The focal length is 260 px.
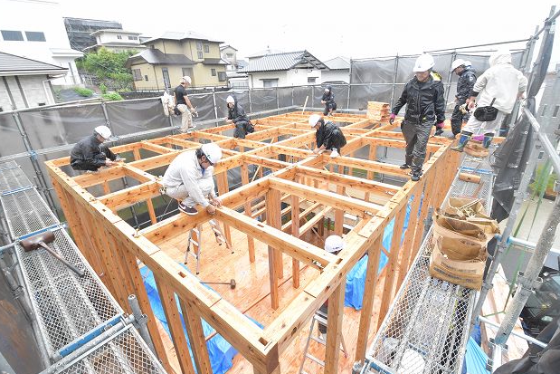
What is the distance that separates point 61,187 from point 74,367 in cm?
415

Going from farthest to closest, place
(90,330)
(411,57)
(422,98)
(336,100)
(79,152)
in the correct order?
(336,100), (411,57), (79,152), (422,98), (90,330)

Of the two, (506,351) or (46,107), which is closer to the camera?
(506,351)

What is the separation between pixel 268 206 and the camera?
448 cm

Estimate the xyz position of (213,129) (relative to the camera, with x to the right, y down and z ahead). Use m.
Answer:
(-2.22, -1.91, 8.78)

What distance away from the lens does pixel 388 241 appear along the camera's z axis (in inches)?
266

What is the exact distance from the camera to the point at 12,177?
547 centimetres

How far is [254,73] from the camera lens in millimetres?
22709

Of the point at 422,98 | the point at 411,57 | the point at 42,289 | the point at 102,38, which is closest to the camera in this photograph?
the point at 42,289

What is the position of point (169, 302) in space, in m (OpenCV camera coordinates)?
(-1.17, 1.23, 2.76)

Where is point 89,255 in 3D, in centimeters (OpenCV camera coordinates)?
(-397, 143, 539)

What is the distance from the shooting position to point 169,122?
348 inches

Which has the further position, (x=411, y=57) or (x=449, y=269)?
(x=411, y=57)

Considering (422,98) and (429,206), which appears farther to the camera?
(429,206)

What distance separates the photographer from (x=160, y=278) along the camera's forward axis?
2600 millimetres

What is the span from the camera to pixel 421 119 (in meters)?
4.21

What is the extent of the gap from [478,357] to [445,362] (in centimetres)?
239

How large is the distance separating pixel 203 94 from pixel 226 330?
29.5 ft

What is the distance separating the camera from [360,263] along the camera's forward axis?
565cm

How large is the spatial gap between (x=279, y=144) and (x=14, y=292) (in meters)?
5.42

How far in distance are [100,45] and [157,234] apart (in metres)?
45.5

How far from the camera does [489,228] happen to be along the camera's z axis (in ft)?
9.62

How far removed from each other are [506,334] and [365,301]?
1.49 meters
